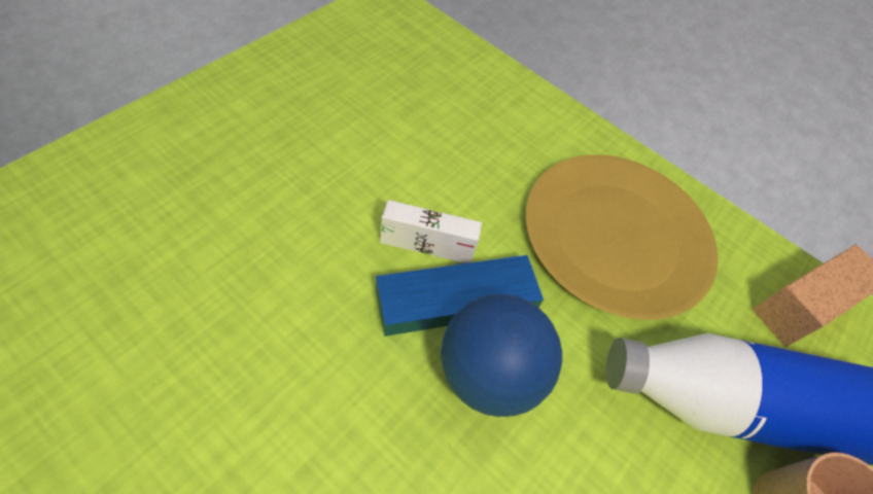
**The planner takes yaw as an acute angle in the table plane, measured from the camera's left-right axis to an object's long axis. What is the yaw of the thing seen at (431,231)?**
12 deg

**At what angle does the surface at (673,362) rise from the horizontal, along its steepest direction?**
24 deg

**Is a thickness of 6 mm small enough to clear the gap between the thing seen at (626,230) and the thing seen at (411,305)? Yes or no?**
yes

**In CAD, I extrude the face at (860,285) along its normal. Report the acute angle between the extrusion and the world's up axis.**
0 deg

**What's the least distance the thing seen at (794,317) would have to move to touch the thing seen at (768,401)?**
21 mm

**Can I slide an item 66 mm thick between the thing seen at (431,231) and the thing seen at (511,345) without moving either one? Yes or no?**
no

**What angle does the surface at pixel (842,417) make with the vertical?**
57 deg

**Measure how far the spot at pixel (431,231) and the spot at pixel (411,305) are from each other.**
50 mm

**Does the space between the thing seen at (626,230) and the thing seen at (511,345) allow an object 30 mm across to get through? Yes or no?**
yes

